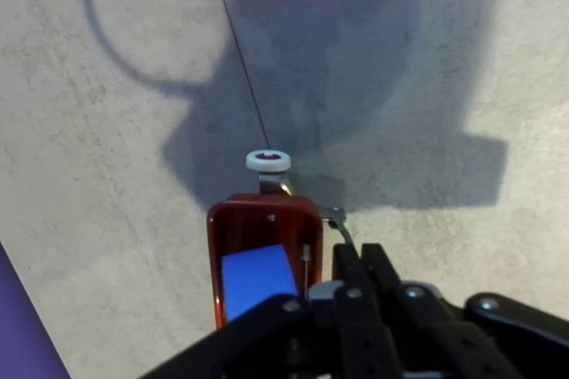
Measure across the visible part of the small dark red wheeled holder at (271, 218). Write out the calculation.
Actual span ≈ 4.6 cm
Edges: (208, 242), (322, 230)
Apparent span = √((322 - 208)² + (242 - 230)²) = 115 px
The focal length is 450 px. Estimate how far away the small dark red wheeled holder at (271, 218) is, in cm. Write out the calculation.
Depth = focal length × actual span / apparent span = 450 × 4.6 / 115 = 18.0 cm
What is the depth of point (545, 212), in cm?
19.8
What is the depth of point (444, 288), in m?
0.226
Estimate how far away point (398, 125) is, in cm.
20.7
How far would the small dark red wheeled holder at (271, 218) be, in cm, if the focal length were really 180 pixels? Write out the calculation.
Depth = focal length × actual span / apparent span = 180 × 4.6 / 115 = 7.2 cm
